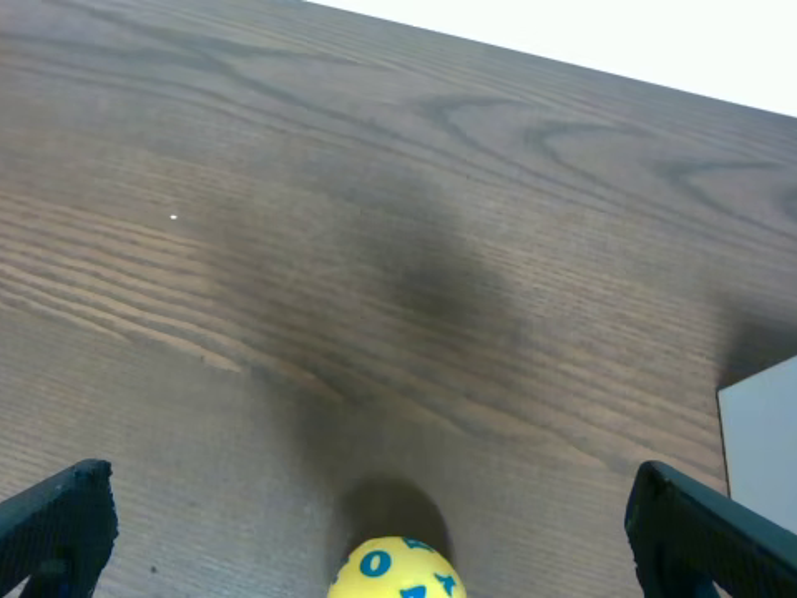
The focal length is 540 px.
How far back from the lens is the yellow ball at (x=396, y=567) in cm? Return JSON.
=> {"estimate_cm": 23.5}
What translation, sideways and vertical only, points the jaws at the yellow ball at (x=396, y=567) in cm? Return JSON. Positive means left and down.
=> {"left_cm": -1.3, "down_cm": 13.6}
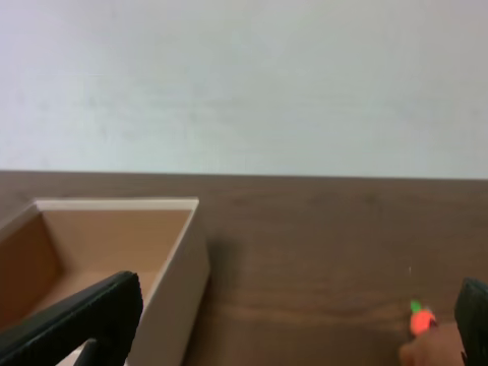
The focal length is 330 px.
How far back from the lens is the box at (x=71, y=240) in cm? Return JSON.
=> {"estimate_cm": 37.5}
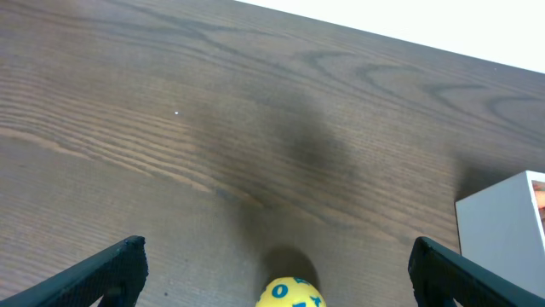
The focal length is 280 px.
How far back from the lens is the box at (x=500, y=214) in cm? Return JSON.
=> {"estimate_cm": 27.7}
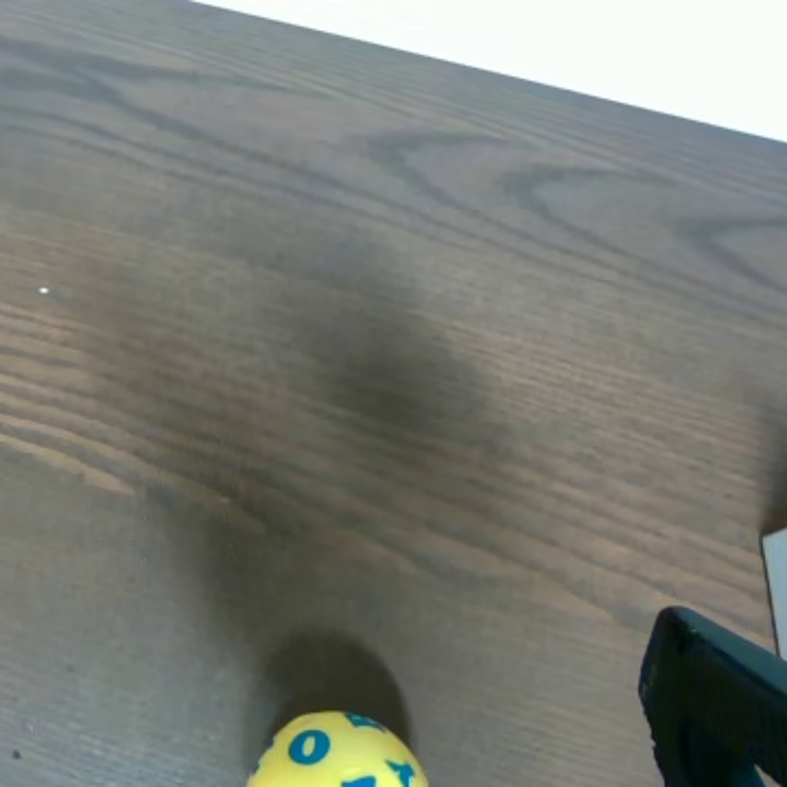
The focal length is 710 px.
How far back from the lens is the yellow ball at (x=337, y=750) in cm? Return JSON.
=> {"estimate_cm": 23.5}
